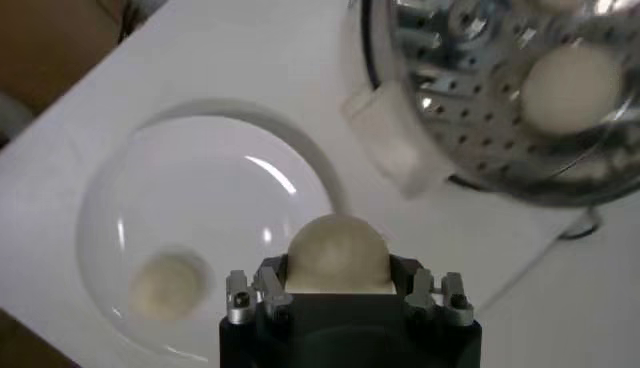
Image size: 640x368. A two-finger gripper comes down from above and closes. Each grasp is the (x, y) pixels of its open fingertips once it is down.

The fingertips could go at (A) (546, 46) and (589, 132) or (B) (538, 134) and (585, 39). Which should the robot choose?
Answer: B

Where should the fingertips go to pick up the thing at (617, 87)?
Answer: [[566, 141], [571, 36]]

